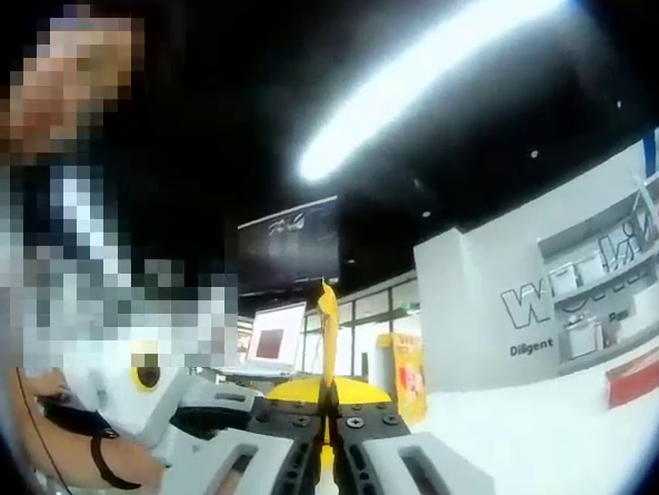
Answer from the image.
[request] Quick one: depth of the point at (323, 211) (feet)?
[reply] About 2.9 feet.
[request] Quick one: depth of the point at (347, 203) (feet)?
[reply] About 8.8 feet.
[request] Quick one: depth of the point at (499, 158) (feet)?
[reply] About 6.6 feet.
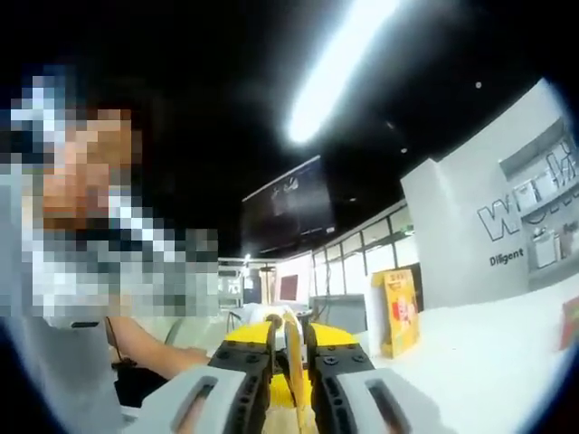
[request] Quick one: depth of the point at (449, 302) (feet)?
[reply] About 5.6 feet.
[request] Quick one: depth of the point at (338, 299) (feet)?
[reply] About 13.2 feet.
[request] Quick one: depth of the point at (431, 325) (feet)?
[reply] About 1.8 feet.
